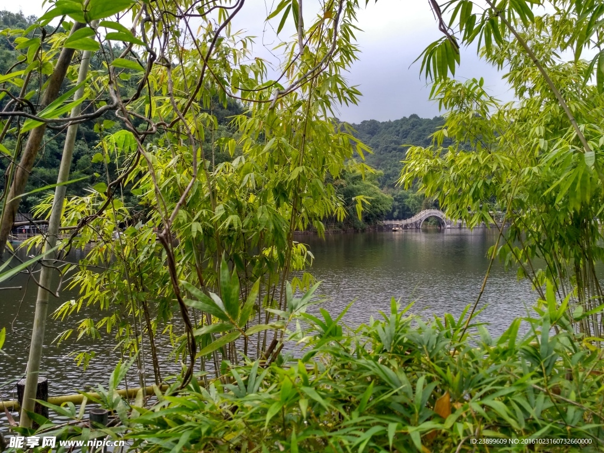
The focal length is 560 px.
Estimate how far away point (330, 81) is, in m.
3.843
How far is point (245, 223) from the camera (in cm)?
383.0
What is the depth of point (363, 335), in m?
2.919
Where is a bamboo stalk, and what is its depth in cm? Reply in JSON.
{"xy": [48, 245], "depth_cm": 319.8}
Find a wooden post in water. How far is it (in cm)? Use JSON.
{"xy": [39, 396], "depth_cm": 357.1}
